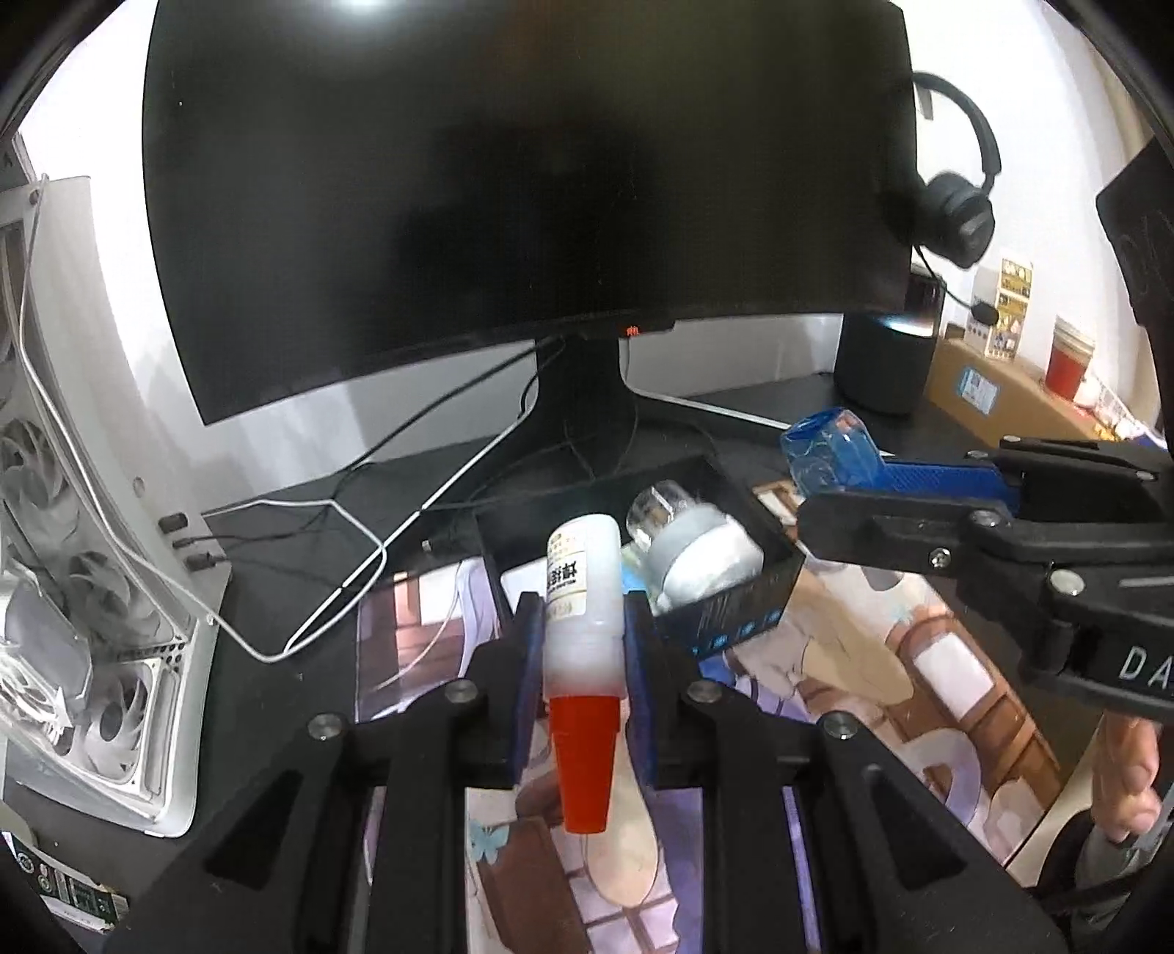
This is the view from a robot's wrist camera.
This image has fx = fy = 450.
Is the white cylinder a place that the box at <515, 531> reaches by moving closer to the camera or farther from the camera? closer
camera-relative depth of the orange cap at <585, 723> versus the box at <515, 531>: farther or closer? closer
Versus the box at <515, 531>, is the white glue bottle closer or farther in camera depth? closer
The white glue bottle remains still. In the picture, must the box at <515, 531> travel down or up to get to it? down
